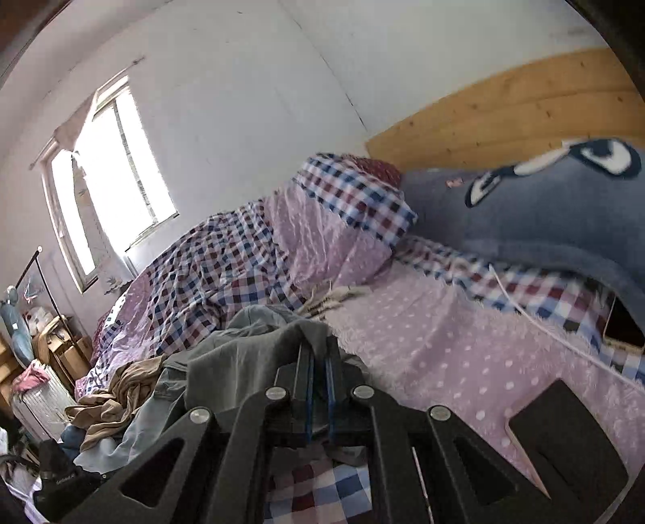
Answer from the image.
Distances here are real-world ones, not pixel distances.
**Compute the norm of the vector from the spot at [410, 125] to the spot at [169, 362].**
118.9cm

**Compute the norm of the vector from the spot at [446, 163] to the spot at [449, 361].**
80.0cm

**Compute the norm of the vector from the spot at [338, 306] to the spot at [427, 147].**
75.6cm

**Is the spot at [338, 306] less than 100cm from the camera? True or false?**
true

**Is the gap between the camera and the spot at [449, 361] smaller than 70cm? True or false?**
true

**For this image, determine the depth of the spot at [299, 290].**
66.6cm

